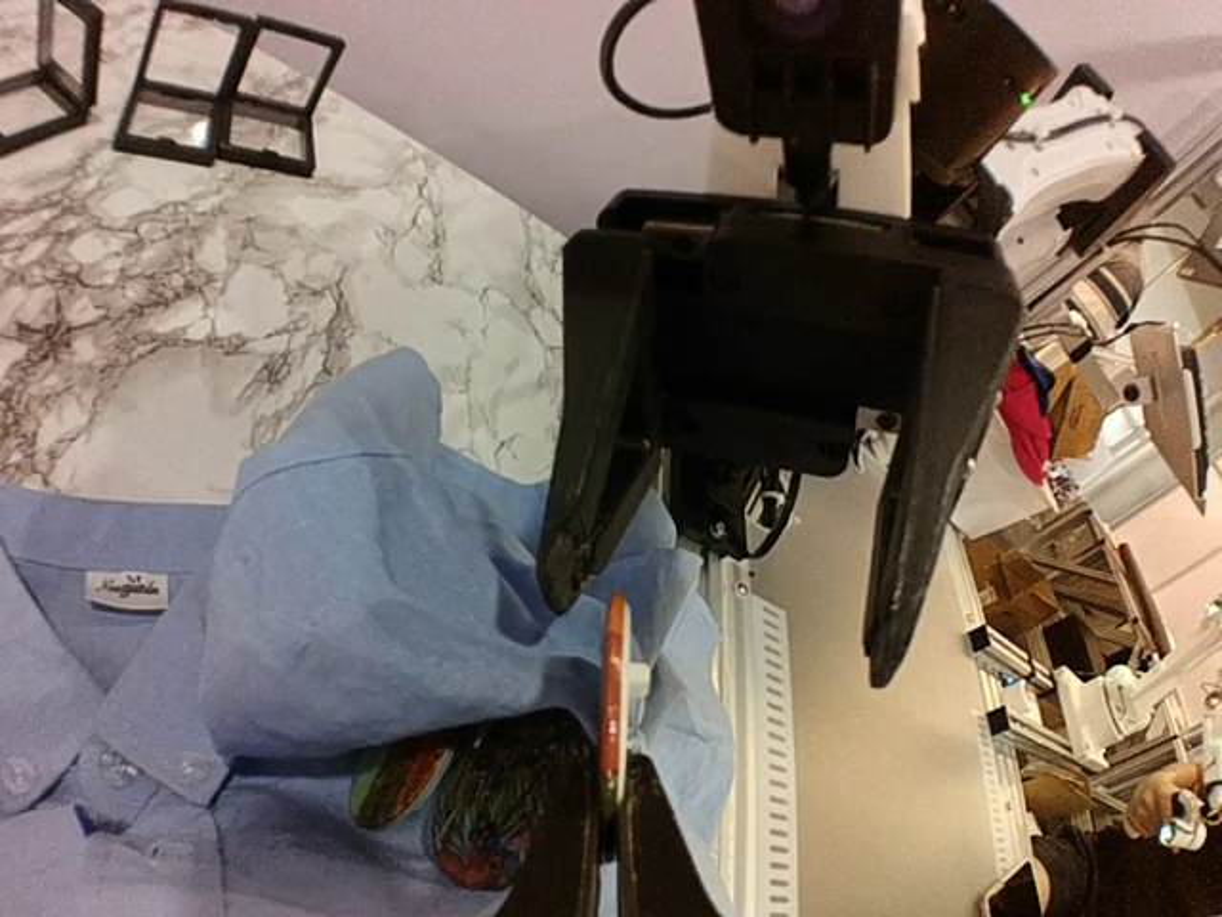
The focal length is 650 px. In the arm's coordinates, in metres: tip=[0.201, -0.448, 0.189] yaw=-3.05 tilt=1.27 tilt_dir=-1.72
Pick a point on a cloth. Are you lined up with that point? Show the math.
Cloth: pixel (358, 610)
Spot straight below the gripper: (359, 845)
Error right in the image ≈ -0.040 m
Error up in the image ≈ 0.027 m
Image right, in the arm's axes = (cos(yaw), sin(yaw)) = (cos(-3.05), sin(-3.05)) = (-0.996, -0.091)
Image up, in the arm's axes = (-sin(yaw), cos(yaw)) = (0.091, -0.996)
Move = error right × image right + error up × image up = -0.040 × (-0.996, -0.091) + 0.027 × (0.091, -0.996) = (0.042, -0.023) m
Target = tip + move = (0.201, -0.448) + (0.042, -0.023) = (0.243, -0.471) m
Distance to move = √(0.042² + (-0.023)²) = 0.048 m
Lined up (within 0.02 m)? 0.048 ≥ 0.02, so no
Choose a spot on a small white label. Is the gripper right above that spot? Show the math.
Small white label: pixel (121, 591)
Spot straight below the gripper: (359, 845)
Error right in the image ≈ -0.101 m
Error up in the image ≈ 0.068 m
Image right, in the arm's axes = (cos(yaw), sin(yaw)) = (cos(-3.05), sin(-3.05)) = (-0.996, -0.091)
Image up, in the arm's axes = (-sin(yaw), cos(yaw)) = (0.091, -0.996)
Move = error right × image right + error up × image up = -0.101 × (-0.996, -0.091) + 0.068 × (0.091, -0.996) = (0.107, -0.059) m
Target = tip + move = (0.201, -0.448) + (0.107, -0.059) = (0.308, -0.507) m
Distance to move = √(0.107² + (-0.059)²) = 0.122 m
Lined up (within 0.02 m)? 0.122 ≥ 0.02, so no
